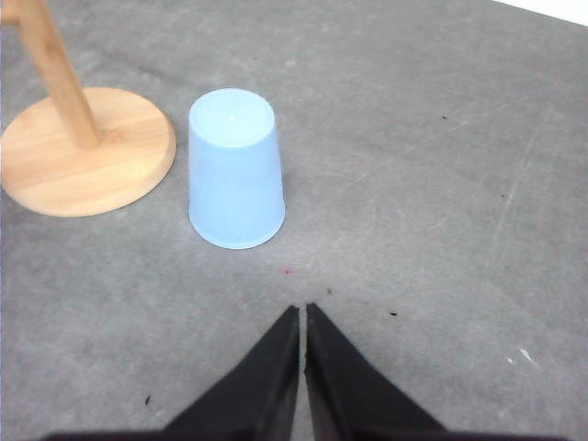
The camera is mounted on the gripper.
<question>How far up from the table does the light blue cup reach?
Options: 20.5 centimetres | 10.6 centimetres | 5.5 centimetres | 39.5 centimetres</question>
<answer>10.6 centimetres</answer>
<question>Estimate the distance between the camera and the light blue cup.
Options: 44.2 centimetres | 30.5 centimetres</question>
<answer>30.5 centimetres</answer>
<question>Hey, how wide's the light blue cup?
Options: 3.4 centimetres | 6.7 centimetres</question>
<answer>6.7 centimetres</answer>
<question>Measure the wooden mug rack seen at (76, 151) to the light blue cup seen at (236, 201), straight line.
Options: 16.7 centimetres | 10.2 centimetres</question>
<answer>16.7 centimetres</answer>
